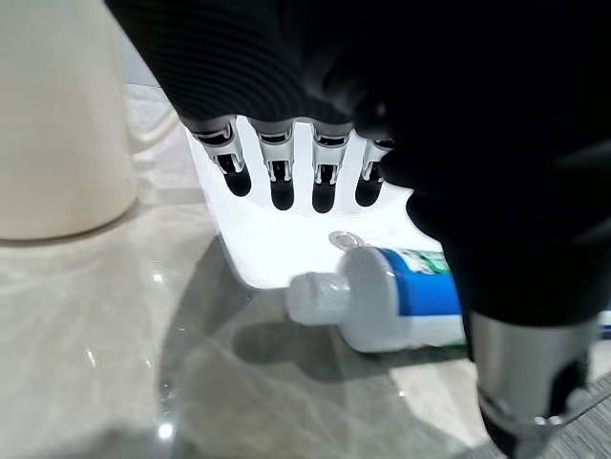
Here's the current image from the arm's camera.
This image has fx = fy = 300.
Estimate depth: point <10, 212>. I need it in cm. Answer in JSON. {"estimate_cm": 17.6}
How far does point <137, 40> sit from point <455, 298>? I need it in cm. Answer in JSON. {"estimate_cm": 17.1}
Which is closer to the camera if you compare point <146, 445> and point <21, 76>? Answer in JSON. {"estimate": "point <146, 445>"}
